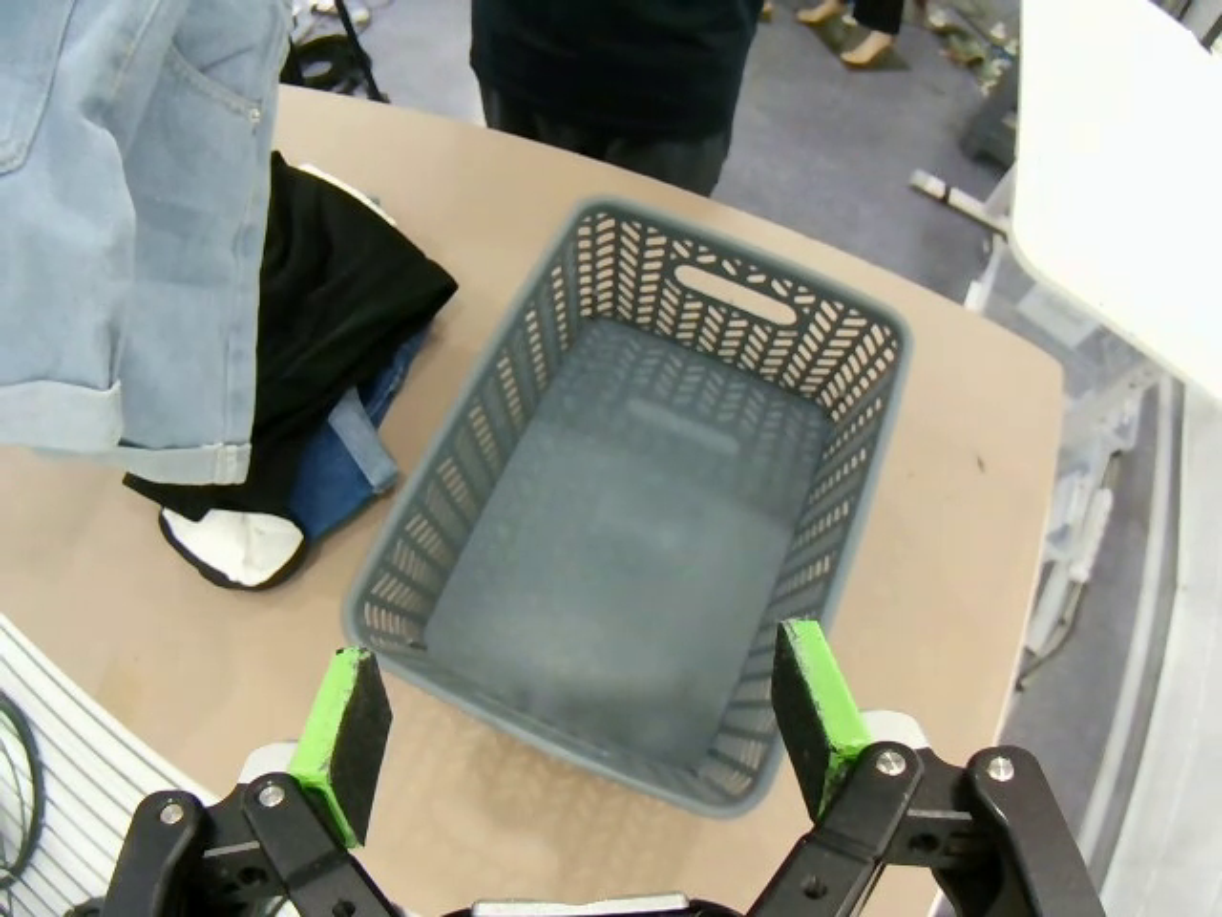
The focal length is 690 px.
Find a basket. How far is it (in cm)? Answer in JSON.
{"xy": [642, 486], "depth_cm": 47.2}
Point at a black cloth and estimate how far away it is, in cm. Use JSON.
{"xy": [350, 287], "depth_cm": 42.0}
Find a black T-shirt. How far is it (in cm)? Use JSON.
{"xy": [625, 67], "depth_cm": 62.8}
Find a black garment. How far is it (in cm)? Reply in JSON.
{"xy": [690, 163], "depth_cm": 75.6}
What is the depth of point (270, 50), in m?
0.210
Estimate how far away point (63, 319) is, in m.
0.188
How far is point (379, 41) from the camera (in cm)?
190.2
